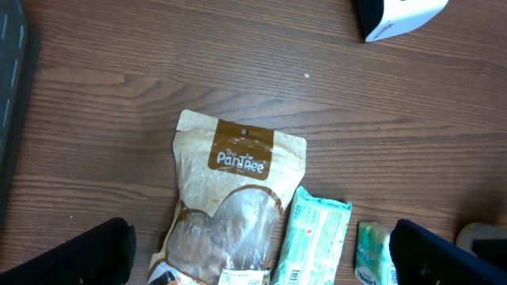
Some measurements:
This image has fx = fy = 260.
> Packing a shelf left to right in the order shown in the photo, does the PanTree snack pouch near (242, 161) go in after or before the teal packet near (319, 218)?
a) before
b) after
a
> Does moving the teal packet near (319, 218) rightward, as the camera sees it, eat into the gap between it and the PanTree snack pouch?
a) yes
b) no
b
